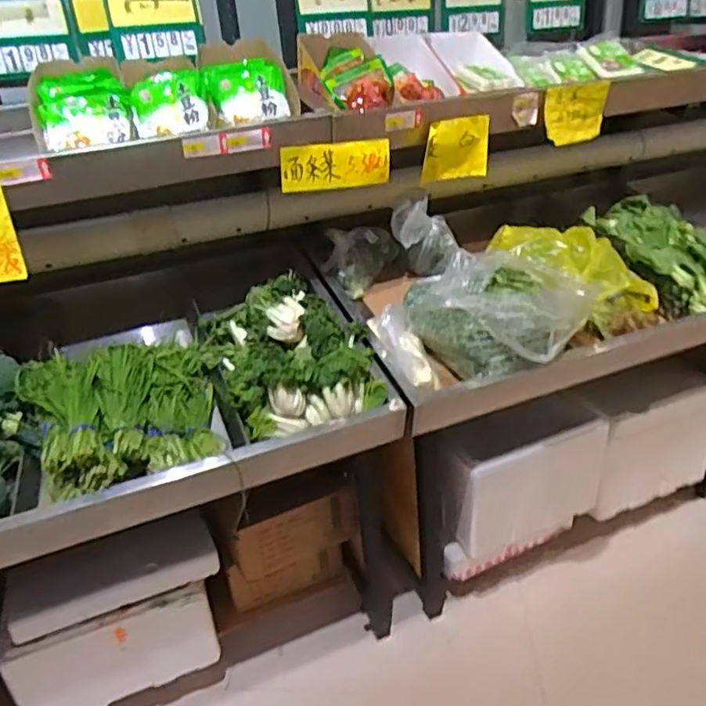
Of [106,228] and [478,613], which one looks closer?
[106,228]

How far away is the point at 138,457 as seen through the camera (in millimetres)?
1101

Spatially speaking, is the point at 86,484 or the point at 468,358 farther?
the point at 468,358

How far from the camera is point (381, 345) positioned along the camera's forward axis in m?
1.357

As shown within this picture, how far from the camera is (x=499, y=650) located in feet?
5.068

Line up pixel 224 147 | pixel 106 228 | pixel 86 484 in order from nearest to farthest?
pixel 86 484 < pixel 224 147 < pixel 106 228

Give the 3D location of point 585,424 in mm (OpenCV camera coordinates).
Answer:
(609, 187, 1574)

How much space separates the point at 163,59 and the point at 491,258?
84.0 cm

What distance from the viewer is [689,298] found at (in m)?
1.500

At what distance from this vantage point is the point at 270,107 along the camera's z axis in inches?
48.38

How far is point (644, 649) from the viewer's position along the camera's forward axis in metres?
1.483

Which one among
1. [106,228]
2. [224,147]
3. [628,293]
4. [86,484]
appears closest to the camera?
[86,484]

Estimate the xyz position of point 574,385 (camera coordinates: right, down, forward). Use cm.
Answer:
(54.0, 7.9, 147.0)

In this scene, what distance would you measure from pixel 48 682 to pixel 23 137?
1.176m

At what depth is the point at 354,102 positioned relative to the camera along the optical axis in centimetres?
128.2

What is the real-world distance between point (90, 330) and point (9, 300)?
19.9 cm

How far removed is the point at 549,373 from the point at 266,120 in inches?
33.36

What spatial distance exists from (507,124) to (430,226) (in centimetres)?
30.0

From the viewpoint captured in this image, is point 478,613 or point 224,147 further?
point 478,613

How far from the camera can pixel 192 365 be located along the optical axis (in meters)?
1.301

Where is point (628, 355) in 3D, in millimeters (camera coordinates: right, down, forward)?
(687, 7, 1502)

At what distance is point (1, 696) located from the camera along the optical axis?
54.00 inches

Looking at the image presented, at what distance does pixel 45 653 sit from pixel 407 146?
1.370 meters
